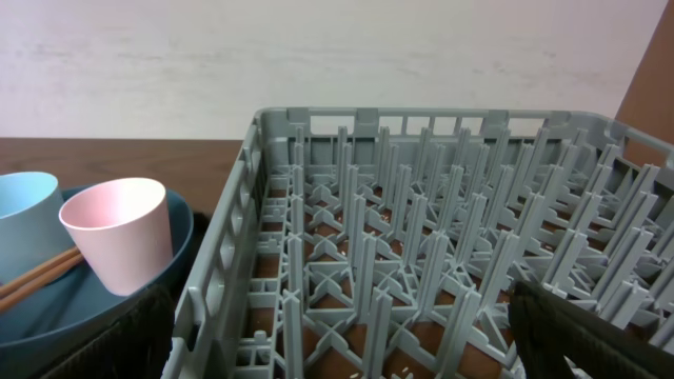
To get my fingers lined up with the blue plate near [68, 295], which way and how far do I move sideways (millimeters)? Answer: About 233mm left, I think.
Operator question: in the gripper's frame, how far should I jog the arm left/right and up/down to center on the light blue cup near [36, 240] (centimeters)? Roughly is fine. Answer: The gripper should go 24cm left and 8cm down.
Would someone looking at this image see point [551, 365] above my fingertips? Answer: No.
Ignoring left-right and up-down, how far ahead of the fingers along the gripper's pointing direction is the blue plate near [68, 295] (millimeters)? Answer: Roughly 157mm.
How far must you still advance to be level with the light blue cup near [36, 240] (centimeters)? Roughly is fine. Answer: Close to 16cm.
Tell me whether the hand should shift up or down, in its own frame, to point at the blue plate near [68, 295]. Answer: Move the gripper down.
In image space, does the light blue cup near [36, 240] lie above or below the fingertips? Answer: In the photo, the light blue cup near [36, 240] is above the fingertips.
